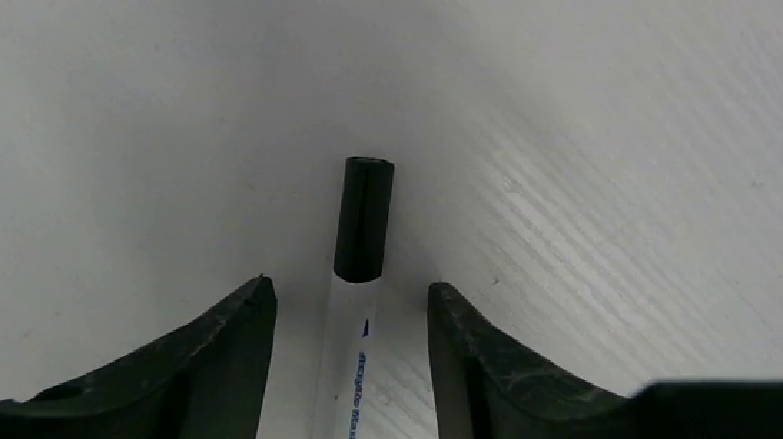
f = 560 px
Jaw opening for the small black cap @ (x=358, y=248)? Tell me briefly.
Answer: The breadth of the small black cap @ (x=358, y=248) is about 0.5 inches.
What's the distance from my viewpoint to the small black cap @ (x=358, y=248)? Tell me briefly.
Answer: The small black cap @ (x=358, y=248) appears at a camera distance of 5.5 inches.
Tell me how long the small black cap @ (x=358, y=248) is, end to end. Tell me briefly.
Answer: The longest side of the small black cap @ (x=358, y=248) is approximately 1.2 inches.
